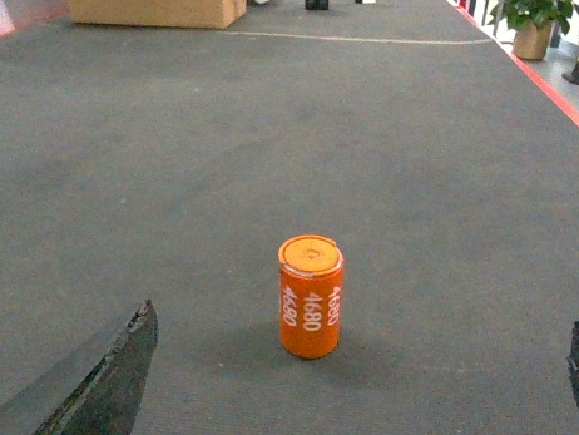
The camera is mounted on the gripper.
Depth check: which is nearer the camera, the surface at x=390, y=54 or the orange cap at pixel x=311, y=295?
The orange cap at pixel x=311, y=295 is closer.

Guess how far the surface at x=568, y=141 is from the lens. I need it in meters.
Roughly 0.735 m from the viewpoint.

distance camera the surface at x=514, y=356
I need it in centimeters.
It's roughly 37.2 cm from the lens.

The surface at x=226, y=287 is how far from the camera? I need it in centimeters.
About 43.9 cm from the camera.

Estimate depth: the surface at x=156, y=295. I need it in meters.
0.429 m, roughly.

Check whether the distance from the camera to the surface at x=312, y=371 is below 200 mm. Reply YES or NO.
NO

